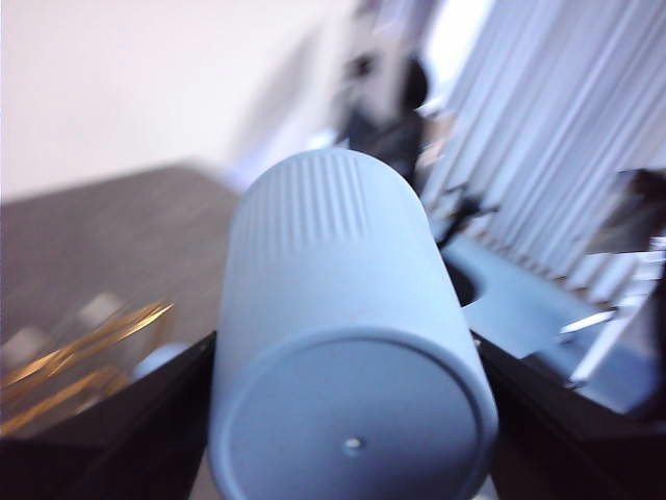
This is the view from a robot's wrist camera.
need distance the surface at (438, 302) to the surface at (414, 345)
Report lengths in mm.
15mm
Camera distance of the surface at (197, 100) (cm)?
104.9cm
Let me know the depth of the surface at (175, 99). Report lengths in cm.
99.0cm
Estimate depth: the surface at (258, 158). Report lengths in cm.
141.5cm
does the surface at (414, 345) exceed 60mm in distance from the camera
yes
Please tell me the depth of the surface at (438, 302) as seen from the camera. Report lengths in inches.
3.8in
